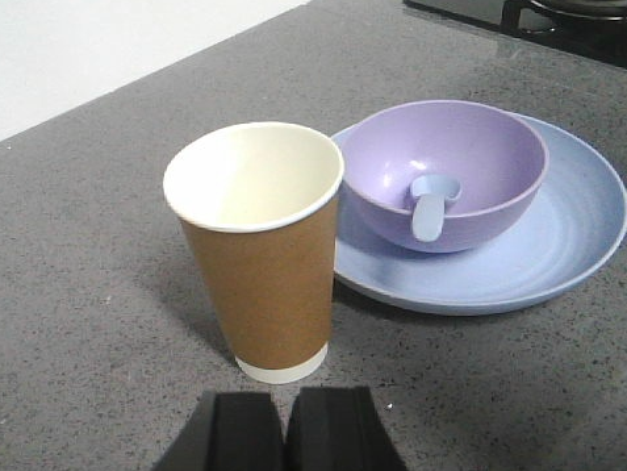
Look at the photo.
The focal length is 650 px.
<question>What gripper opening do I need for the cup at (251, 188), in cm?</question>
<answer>I'd estimate 7.4 cm.</answer>
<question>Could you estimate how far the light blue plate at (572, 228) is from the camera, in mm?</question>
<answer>It's 438 mm away.</answer>
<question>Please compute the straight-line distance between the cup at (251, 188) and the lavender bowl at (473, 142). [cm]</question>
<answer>20.0 cm</answer>
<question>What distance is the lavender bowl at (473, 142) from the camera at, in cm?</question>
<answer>That's 47.7 cm.</answer>
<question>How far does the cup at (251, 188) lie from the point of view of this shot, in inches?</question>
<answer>Roughly 14.3 in.</answer>
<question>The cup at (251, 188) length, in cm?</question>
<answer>Roughly 14.0 cm.</answer>
